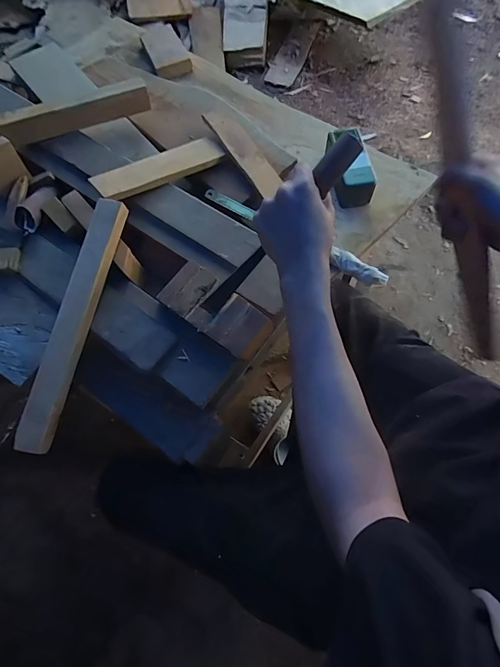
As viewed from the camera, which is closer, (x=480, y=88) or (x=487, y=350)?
(x=487, y=350)

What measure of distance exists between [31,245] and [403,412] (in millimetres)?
583

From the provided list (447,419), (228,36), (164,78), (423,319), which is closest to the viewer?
(447,419)

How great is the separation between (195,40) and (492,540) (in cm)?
218.0

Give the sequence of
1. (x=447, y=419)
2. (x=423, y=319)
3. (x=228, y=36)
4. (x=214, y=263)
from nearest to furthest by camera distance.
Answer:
(x=447, y=419) < (x=214, y=263) < (x=423, y=319) < (x=228, y=36)

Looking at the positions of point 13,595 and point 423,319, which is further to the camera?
point 423,319

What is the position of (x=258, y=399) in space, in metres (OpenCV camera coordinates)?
(0.025, 0.197, 1.100)

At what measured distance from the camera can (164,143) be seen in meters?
0.690

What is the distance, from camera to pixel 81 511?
3.398ft

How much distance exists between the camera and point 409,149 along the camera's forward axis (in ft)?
5.258

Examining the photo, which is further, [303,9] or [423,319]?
[303,9]

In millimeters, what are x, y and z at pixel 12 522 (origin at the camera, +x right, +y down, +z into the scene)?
(-662, 525, 1020)

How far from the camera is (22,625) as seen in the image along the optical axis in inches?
38.21

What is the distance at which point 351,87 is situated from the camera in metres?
1.782

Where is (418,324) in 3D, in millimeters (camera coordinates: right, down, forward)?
(577, -31, 1255)

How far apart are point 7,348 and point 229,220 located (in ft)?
1.201

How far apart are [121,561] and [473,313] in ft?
3.493

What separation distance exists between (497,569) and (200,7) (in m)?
2.286

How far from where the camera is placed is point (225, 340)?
0.465m

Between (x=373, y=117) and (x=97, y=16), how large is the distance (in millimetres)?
1249

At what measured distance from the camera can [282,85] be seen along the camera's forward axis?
68.43 inches

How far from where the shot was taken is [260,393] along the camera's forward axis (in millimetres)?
1159

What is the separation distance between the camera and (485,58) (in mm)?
1821
